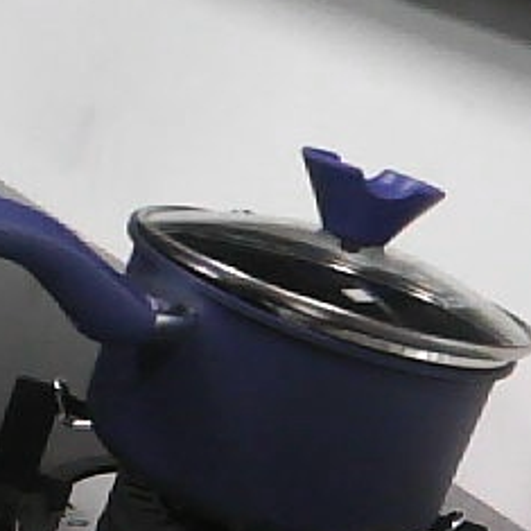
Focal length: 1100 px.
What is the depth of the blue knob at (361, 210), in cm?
46.9
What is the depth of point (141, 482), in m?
0.42
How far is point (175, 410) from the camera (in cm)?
40.3
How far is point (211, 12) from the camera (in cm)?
88.8
